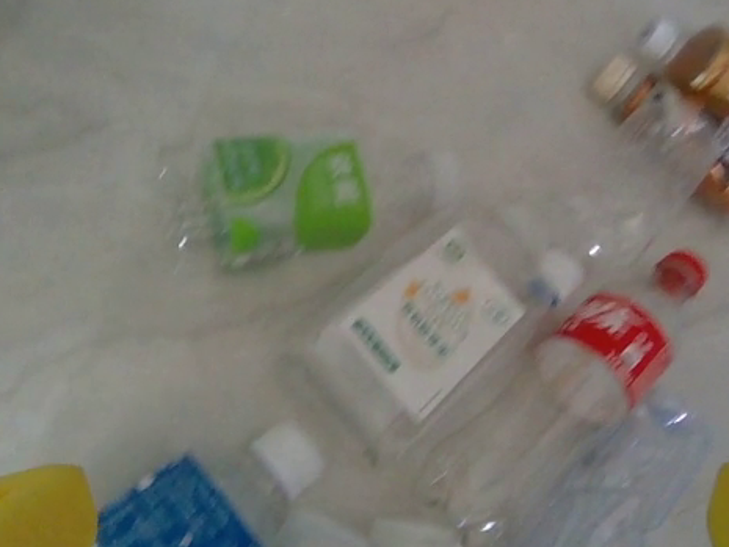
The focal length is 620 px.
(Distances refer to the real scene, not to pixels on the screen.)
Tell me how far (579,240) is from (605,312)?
0.153 feet

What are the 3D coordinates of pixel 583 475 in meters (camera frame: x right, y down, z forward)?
(0.126, 0.116, 0.346)

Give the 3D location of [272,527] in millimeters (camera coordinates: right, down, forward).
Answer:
(-43, 118, 290)

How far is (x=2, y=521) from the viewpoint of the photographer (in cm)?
7.6

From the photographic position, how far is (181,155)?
340 mm

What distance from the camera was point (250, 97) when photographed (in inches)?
14.31

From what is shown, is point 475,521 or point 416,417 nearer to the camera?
point 416,417

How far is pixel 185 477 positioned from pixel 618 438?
0.27 metres

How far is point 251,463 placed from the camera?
270 mm

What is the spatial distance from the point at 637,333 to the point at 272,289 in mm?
204

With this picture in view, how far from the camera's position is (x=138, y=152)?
333 mm

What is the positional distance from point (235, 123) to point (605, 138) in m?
0.27

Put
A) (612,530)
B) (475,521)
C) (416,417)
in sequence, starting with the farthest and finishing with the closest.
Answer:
(475,521), (612,530), (416,417)

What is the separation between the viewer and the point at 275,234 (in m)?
0.29

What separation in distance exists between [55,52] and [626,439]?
40.1cm

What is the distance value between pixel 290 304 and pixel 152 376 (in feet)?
0.26

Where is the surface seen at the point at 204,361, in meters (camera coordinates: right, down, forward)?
(-0.080, 0.044, 0.316)

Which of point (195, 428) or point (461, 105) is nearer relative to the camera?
point (195, 428)

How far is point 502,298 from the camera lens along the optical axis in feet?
1.06

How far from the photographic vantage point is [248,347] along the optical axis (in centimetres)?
32.5

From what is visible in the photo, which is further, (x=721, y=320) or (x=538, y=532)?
(x=721, y=320)

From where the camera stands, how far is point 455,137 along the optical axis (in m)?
0.41

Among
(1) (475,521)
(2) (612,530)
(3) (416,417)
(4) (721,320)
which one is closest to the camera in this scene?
(3) (416,417)
